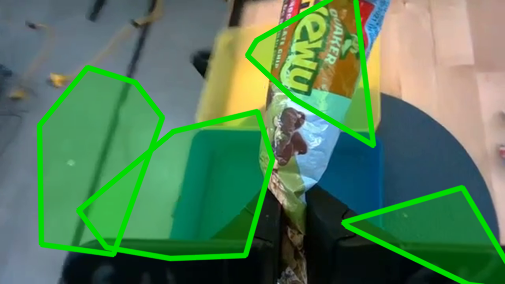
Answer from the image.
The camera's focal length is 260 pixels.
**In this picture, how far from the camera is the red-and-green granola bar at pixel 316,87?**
approximately 7 cm

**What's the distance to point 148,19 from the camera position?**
approximately 197 cm

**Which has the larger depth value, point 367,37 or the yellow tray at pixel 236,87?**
the yellow tray at pixel 236,87

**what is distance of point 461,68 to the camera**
approximately 36 cm

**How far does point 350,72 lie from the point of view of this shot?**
approximately 7 cm

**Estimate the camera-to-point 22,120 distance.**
approximately 198 cm

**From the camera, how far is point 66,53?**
approximately 213 cm

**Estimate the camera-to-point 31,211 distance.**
approximately 164 cm

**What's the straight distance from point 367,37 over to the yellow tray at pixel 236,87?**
approximately 41 cm

